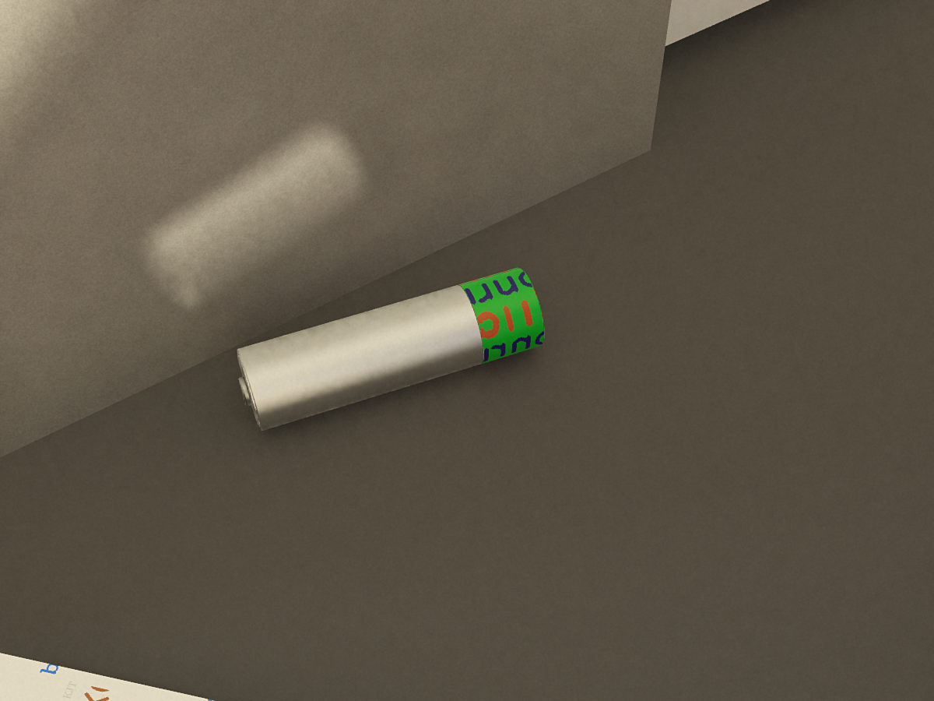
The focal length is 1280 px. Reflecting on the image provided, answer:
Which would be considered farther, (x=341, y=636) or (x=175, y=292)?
(x=175, y=292)

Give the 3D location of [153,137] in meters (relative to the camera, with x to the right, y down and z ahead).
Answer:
(-0.058, -0.040, 0.238)

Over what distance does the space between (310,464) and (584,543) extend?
0.198 ft

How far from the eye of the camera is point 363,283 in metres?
0.303

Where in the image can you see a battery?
(390, 347)

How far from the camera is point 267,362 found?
0.877 feet

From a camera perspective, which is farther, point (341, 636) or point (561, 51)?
point (561, 51)

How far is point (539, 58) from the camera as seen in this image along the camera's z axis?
283 millimetres

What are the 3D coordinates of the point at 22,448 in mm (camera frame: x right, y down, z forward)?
(-96, 21, 277)

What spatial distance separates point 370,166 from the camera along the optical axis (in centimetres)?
27.6

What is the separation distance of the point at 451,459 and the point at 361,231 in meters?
0.056

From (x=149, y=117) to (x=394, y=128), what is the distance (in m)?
0.057

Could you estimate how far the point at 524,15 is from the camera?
0.271 meters

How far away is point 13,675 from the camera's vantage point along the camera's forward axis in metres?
0.228

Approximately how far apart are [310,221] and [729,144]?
11.8 cm

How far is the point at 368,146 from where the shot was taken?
0.272m

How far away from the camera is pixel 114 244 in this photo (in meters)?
0.251

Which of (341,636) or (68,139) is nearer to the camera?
(68,139)
